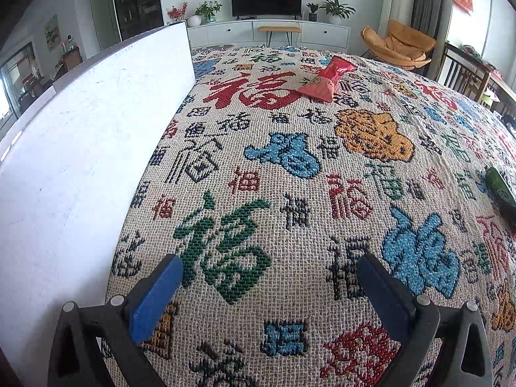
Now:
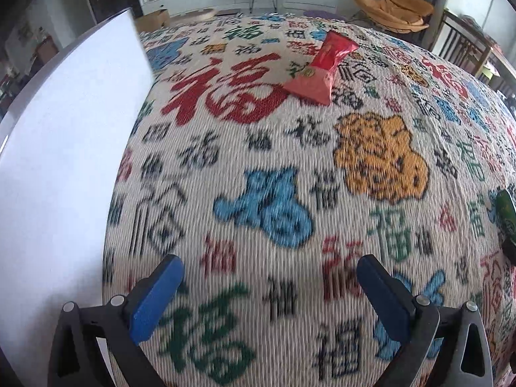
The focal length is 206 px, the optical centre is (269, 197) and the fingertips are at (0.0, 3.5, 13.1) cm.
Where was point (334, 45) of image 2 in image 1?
[336, 63]
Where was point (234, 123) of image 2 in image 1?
[261, 109]
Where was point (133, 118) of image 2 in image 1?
[178, 104]
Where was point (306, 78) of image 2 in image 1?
[314, 84]
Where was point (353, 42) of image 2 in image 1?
[352, 65]
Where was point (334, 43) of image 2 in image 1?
[336, 63]
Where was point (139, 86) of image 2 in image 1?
[186, 82]
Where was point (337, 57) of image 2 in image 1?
[338, 72]
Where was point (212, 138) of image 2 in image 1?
[244, 115]
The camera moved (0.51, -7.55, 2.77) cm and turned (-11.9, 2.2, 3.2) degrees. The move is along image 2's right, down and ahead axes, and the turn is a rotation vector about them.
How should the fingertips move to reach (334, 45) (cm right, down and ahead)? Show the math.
Same point in image 1: (336, 63)
Lens distortion: too large to triangulate
Depth ≈ 16.5 cm
Right of the camera ≈ 6.9 cm
Down from the camera ≈ -16.0 cm
Offset = (right, down, depth) - fingertips = (6.9, -16.0, 16.5) - (0.0, 3.5, 13.1) = (6.9, -19.5, 3.4) cm
Would the fingertips close on that exact spot? no
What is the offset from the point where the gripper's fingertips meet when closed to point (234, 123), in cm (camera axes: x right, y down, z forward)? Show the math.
Same point in image 1: (261, 109)
Lens distortion: too large to triangulate
Depth ≈ 15.4 cm
Right of the camera ≈ -2.7 cm
Down from the camera ≈ -5.8 cm
Offset = (right, down, depth) - fingertips = (-2.7, -5.8, 15.4) - (0.0, 3.5, 13.1) = (-2.7, -9.3, 2.3) cm
Would the fingertips close on that exact spot? no
